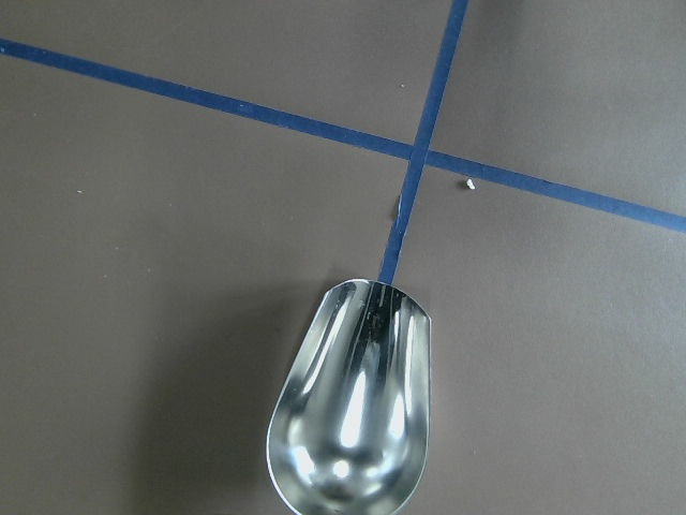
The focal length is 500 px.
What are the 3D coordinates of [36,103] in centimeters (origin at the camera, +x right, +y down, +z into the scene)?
(-20.7, -10.2, 33.2)

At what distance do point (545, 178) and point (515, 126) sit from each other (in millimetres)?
41

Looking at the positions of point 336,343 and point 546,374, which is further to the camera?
point 546,374

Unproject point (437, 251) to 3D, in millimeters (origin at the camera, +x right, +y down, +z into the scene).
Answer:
(64, -3, 338)

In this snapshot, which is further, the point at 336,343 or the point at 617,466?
the point at 617,466

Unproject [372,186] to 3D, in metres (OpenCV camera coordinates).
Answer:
(0.019, -0.047, 0.336)

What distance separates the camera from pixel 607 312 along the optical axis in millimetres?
340

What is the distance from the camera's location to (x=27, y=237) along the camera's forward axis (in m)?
0.335

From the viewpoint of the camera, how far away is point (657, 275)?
339 mm

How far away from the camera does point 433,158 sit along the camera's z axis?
33.6cm

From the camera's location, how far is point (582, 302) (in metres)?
0.340

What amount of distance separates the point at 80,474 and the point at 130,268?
146 millimetres

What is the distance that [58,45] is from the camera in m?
0.331

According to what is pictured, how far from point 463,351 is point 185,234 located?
205 millimetres

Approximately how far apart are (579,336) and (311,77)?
0.254 metres

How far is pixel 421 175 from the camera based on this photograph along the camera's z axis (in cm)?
33.6

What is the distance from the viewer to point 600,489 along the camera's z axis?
13.51 inches

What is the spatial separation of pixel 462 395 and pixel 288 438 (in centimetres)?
12.1

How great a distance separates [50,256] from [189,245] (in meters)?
0.094

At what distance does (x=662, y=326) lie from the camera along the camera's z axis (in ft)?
1.117
